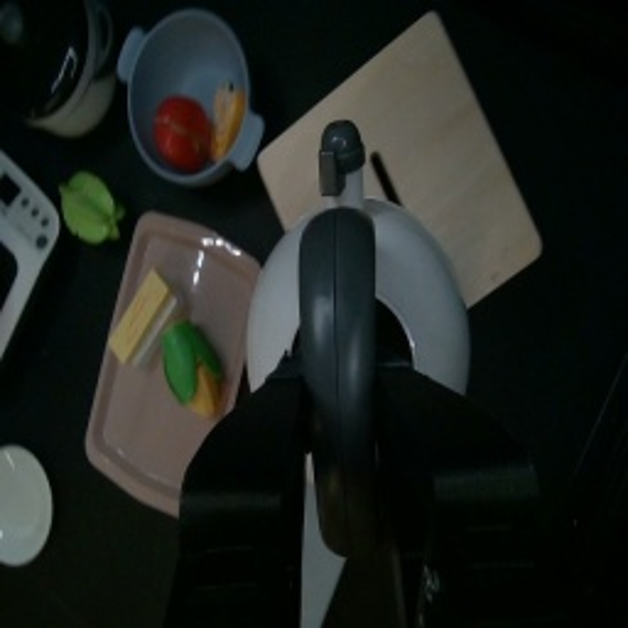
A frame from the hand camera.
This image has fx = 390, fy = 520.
Next: the point at column 96, row 455 or the point at column 482, row 457, which is closer to the camera? Answer: the point at column 482, row 457
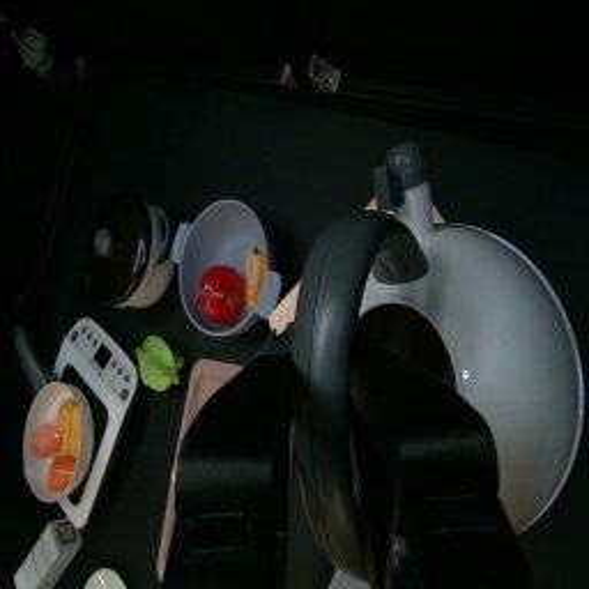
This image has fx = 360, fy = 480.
Next: the point at column 238, row 153 or the point at column 401, row 456, which is closer to the camera? Answer: the point at column 401, row 456
